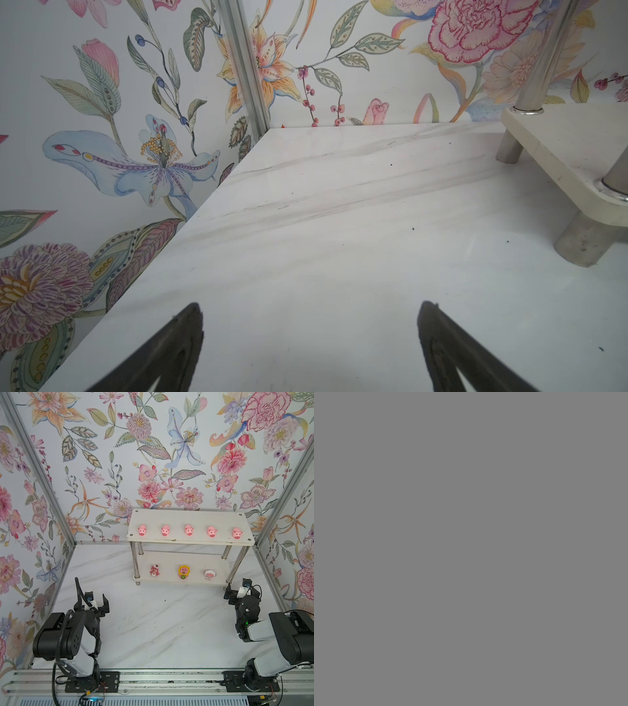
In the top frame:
- Is it the case that the bare marble table @ <307, 237> lies farther from the camera than the surface at <247, 150>? (Y/N)
- N
- How far apart, point to point, are the surface at <148, 252> and the surface at <279, 354>? Use a full sentence.
- The surface at <148, 252> and the surface at <279, 354> are 25.1 centimeters apart.
- between the surface at <190, 232> and the surface at <420, 84> which is further from camera
Use a full sentence.
- Checking the surface at <190, 232> against the surface at <420, 84>, the farther from the camera turns out to be the surface at <420, 84>.
- Which is closer to where the photo was taken from, the surface at <476, 293> or the surface at <148, 252>? Use a full sentence.
- Looking at the surface at <476, 293> and the surface at <148, 252>, the camera sits closer to the surface at <476, 293>.
- Tell me the distance between the bare marble table @ <307, 237> and the surface at <190, 232>. Use a full sentence.
- From the bare marble table @ <307, 237> to the surface at <190, 232> it is 14.7 centimeters.
- Looking at this photo, would you say the surface at <279, 354> is nearer to the camera than the surface at <371, 265>? (Y/N)
- Y
